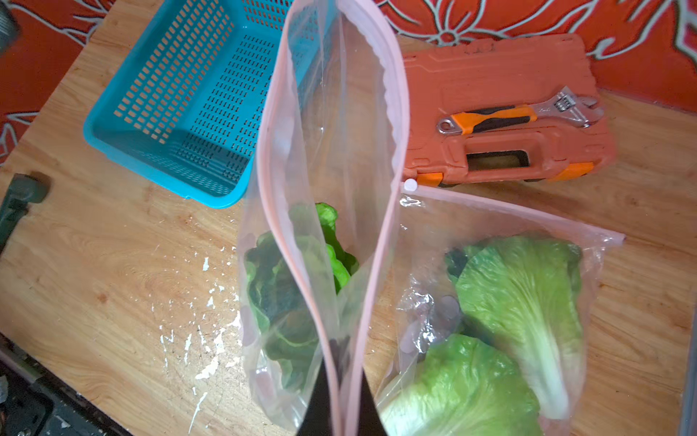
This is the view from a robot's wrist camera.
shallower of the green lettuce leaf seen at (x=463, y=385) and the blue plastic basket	the green lettuce leaf
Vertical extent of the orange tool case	6.1 centimeters
